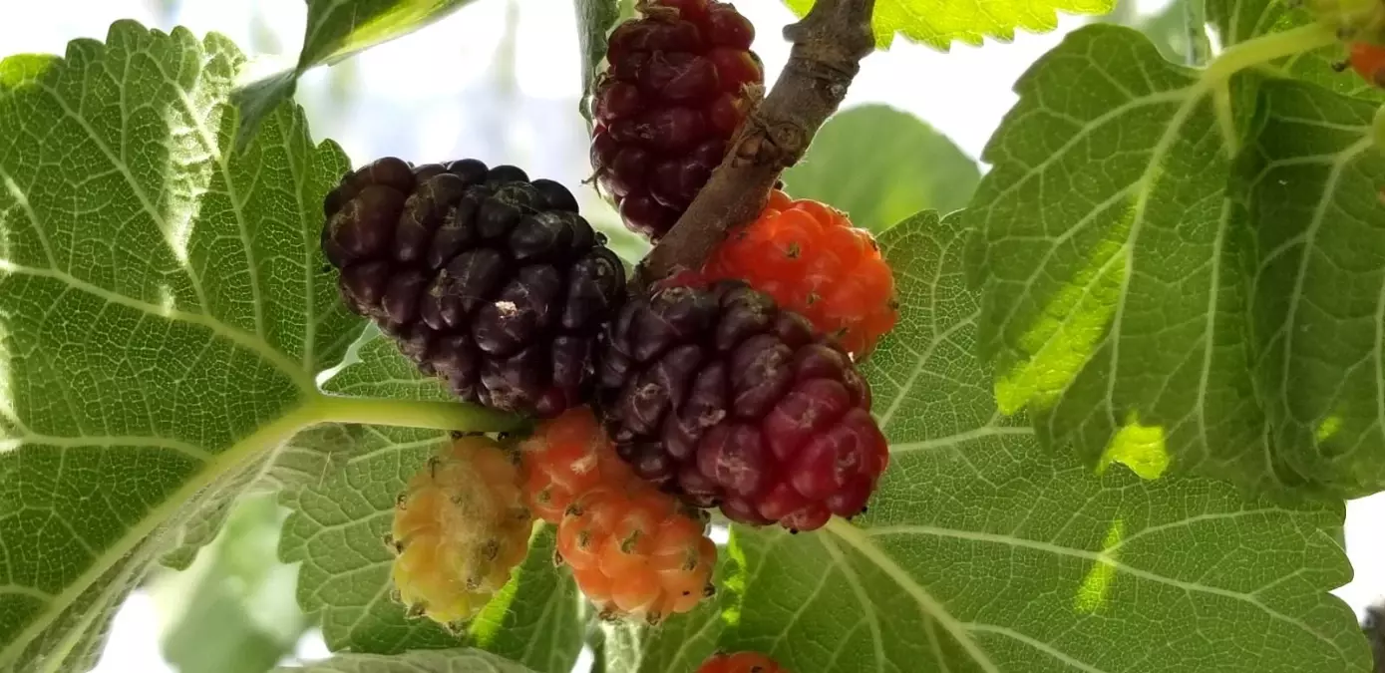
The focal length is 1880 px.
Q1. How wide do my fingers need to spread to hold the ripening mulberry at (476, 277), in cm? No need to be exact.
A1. 2 cm

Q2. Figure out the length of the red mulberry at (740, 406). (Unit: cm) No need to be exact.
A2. 2 cm

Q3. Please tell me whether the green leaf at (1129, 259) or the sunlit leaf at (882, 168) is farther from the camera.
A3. the sunlit leaf

